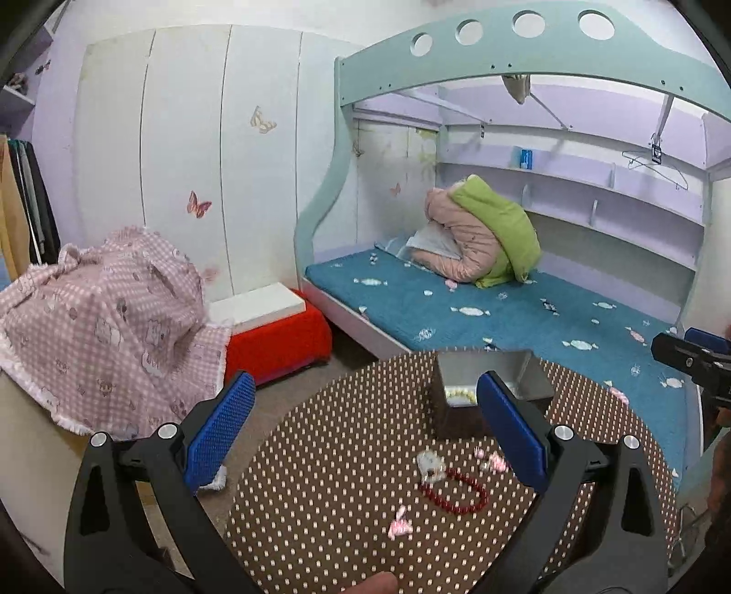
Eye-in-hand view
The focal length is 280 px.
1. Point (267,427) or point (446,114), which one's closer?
Point (267,427)
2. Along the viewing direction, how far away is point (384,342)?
106.1 centimetres
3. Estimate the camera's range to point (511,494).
21.2 centimetres
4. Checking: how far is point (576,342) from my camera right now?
87.9 centimetres
